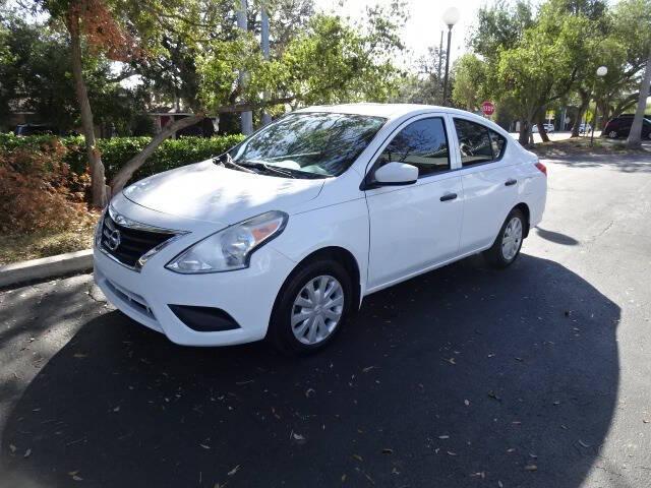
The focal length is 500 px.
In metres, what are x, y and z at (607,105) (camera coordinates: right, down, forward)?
(20.96, -10.31, 37.28)

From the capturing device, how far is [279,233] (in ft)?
10.1

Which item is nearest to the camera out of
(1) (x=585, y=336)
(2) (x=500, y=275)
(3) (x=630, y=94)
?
(1) (x=585, y=336)

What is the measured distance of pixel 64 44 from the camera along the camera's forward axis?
2039 cm

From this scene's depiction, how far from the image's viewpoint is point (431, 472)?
249 cm

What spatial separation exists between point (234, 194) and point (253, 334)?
0.94m

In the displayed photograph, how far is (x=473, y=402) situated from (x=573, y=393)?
0.67 metres

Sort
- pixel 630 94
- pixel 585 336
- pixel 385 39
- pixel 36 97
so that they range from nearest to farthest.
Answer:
pixel 585 336
pixel 385 39
pixel 36 97
pixel 630 94

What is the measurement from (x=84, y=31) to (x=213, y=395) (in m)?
5.34

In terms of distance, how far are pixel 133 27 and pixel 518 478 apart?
8.05 m

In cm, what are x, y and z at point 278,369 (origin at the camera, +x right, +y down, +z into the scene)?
(-32, 84, 334)

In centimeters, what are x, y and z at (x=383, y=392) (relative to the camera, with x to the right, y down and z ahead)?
(36, 93, 313)

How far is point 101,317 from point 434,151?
10.1ft

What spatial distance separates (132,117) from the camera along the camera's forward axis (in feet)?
79.2

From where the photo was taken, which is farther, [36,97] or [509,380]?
[36,97]

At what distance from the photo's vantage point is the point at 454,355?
143 inches

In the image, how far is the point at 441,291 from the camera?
15.8 feet

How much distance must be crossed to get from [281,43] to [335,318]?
15489mm

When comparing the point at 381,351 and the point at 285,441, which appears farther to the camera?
the point at 381,351

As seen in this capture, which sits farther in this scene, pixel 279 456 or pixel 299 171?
pixel 299 171

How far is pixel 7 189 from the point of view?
5.69 meters

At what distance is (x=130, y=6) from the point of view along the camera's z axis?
6590 mm

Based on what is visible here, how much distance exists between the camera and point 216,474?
2422mm
